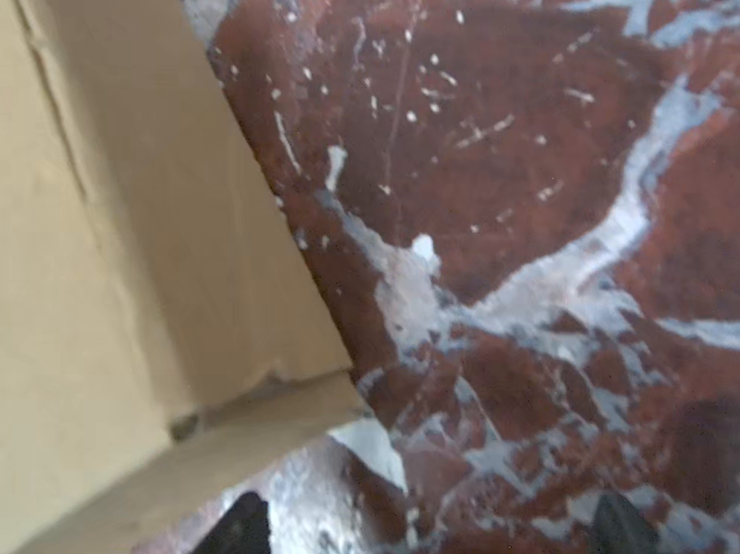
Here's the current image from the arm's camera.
Of pixel (45, 320) and pixel (351, 286), the one with the larger depth is pixel (351, 286).
Pixel (322, 338) and pixel (45, 136) sit about 6.0 centimeters from each other.
Measured from the camera, pixel (322, 338) is 11.2 centimeters away.
The estimated depth of pixel (45, 136) from the camera is 8.5 centimeters.
The estimated depth of pixel (455, 336) from the camera is 10.9 centimeters.
